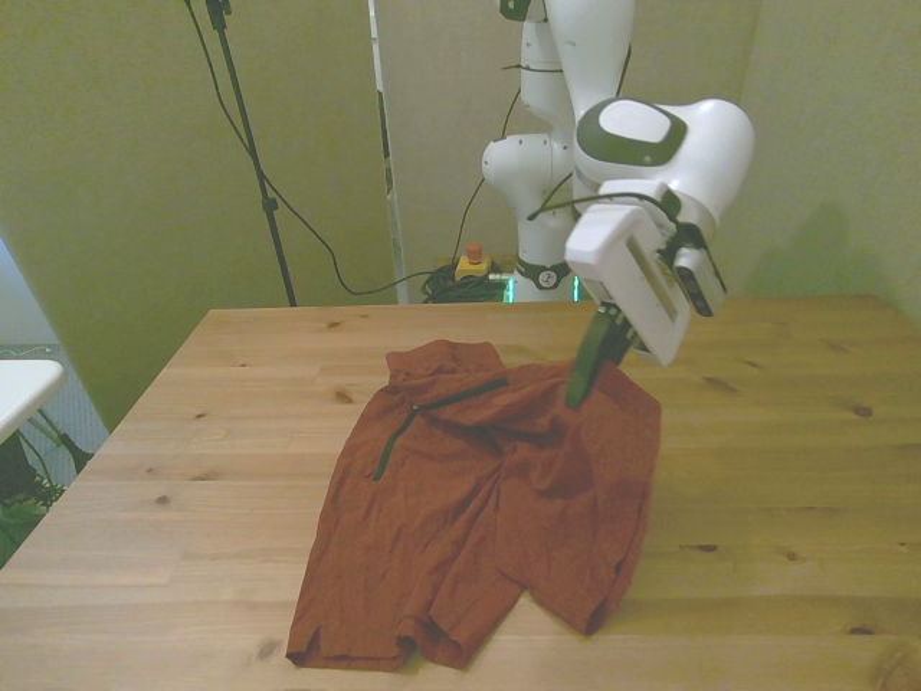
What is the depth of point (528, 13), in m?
0.824
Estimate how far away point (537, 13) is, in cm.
82.3
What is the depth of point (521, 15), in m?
0.825
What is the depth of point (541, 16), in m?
0.832
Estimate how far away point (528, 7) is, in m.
0.810
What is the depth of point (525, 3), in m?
0.803
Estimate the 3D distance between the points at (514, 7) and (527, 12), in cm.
2.2
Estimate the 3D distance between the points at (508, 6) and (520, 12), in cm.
1.9
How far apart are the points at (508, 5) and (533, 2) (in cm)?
3.5
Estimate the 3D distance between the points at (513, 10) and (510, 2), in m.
0.015
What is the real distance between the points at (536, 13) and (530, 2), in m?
0.025
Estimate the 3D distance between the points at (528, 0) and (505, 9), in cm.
3.6
